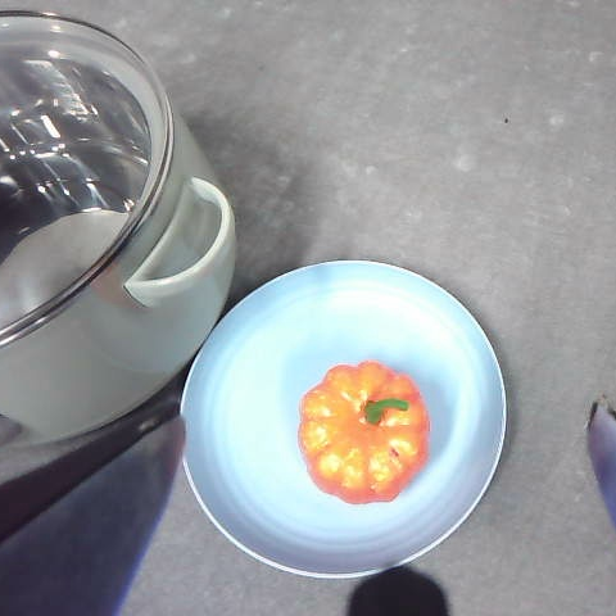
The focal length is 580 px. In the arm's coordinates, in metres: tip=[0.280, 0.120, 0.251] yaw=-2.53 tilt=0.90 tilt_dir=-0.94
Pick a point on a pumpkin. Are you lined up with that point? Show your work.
Pumpkin: pixel (363, 430)
Going straight down, the gripper lands at: (391, 552)
Offset right in the image: about -0.016 m
Offset up in the image: about 0.056 m
Image right, in the arm's axes = (cos(yaw), sin(yaw)) = (cos(-2.53), sin(-2.53)) = (-0.819, -0.574)
Image up, in the arm's axes = (-sin(yaw), cos(yaw)) = (0.574, -0.819)
Move = offset right * image right + offset up * image up = -0.016 * (-0.819, -0.574) + 0.056 * (0.574, -0.819) = (0.045, -0.037) m
New position = tip + move = (0.280, 0.120) + (0.045, -0.037) = (0.325, 0.083) m
Length of the move = sqrt(0.045^2 + (-0.037)^2) = 0.058 m
Lined up (within 0.02 m)? 0.058 >= 0.02, so no
